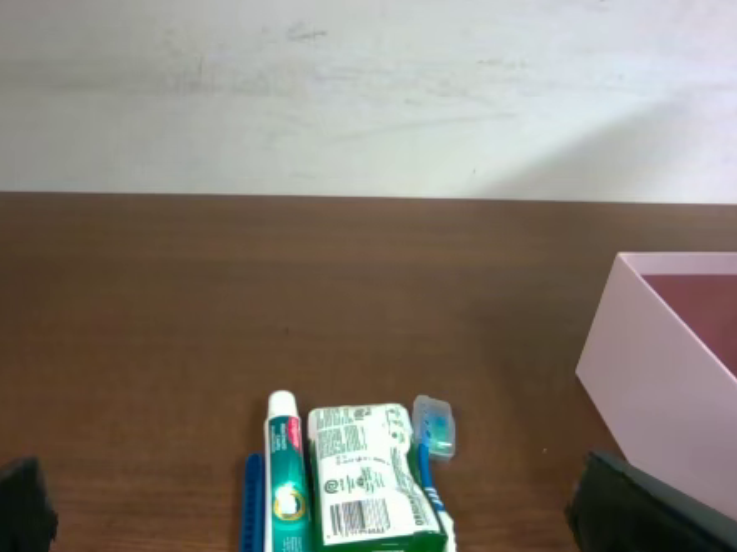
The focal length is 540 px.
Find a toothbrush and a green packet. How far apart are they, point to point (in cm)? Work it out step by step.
Toothbrush: pixel (432, 412), depth ≈ 32.0 cm
Green packet: pixel (379, 532), depth ≈ 23.4 cm
Difference in the image plane ≈ 5.3 cm
Depth difference = 32.0 − 23.4 = 8.6 cm
Straight-line distance = √(difference in the image plane² + depth difference²) = √(5.3² + 8.6²) = 10.1 cm
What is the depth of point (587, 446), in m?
0.317
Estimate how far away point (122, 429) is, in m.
0.325
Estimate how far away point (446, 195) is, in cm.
61.9
